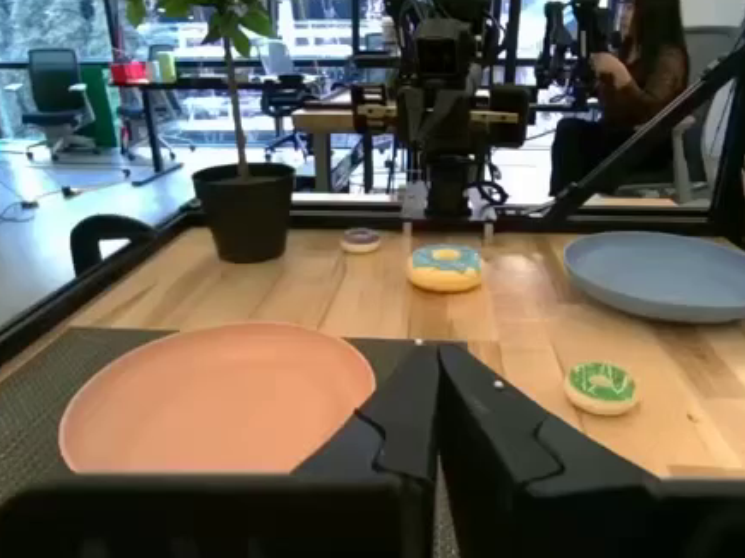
Between the mint-iced donut at <444, 264> and the pink plate at <226, 397>, how far is it?
A. 39.9 centimeters
B. 18.3 centimeters
C. 12.4 centimeters
D. 27.0 centimeters

D

the mint-iced donut at <444, 264> how wide
A. 7.3 centimeters
B. 19.9 centimeters
C. 12.1 centimeters

A

Which is nearest the camera out of the mint-iced donut at <444, 264> and the pink plate?
A. the pink plate
B. the mint-iced donut

A

